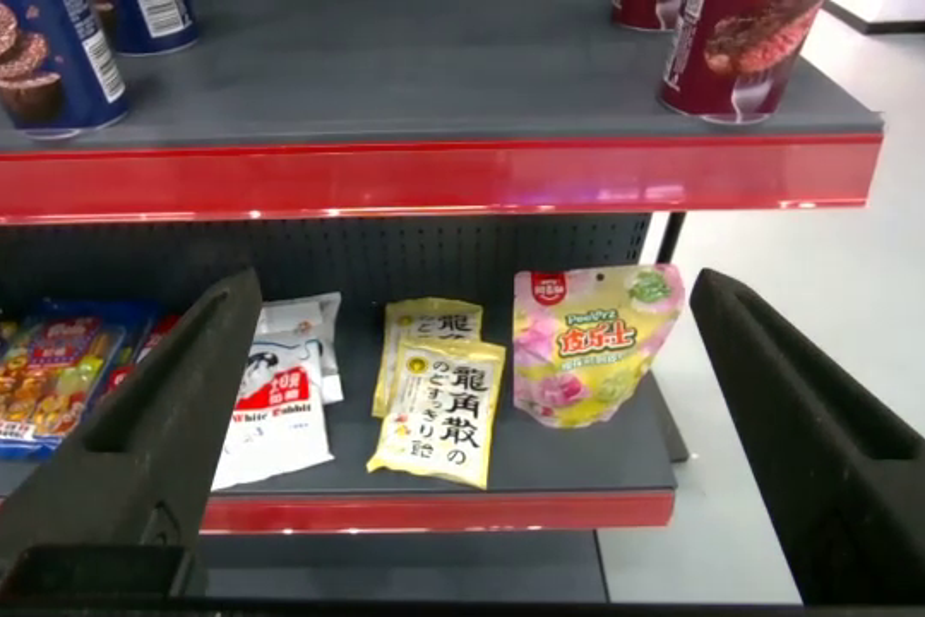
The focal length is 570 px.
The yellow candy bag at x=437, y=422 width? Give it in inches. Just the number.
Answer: 4.8
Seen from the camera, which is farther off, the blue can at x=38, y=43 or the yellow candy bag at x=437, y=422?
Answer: yellow candy bag
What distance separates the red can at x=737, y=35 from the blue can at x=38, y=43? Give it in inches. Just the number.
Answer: 13.7
